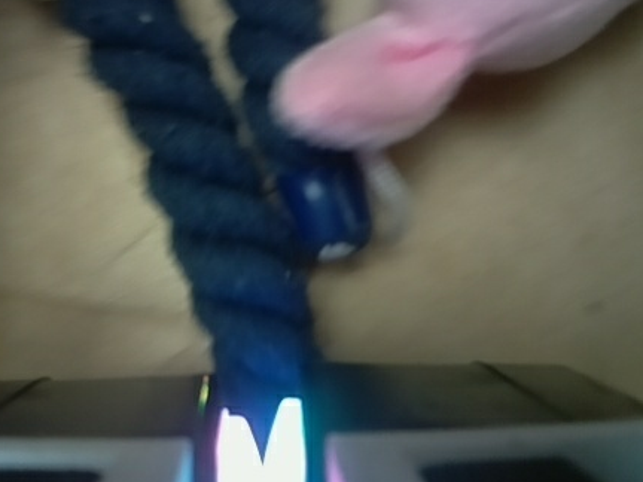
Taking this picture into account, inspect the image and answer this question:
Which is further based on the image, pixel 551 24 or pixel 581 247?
pixel 581 247

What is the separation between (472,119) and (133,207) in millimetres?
63

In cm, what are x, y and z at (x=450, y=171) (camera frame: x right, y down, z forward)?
(2.3, -1.2, 9.2)

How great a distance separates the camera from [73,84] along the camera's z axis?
0.274 ft

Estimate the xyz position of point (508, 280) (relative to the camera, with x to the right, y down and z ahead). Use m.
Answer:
(0.033, 0.007, 0.092)

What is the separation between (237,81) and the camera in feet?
0.233

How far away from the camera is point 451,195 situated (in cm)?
9.2

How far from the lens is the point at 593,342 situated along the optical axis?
0.302ft

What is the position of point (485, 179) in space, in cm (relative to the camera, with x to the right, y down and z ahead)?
(2.9, -1.1, 9.2)

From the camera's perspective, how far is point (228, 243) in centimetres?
6.6

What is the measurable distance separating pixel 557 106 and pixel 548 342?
4.3 centimetres

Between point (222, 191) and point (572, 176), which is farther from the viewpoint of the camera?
point (572, 176)

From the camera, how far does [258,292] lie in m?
0.064

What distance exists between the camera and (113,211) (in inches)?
3.29

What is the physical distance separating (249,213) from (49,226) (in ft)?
0.140

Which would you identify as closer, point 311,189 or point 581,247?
point 311,189

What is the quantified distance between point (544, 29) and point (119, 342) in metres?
0.081

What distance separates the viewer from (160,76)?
65mm

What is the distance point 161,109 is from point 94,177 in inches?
1.04

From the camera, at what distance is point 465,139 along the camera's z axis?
0.092m

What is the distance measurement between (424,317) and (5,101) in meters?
0.086
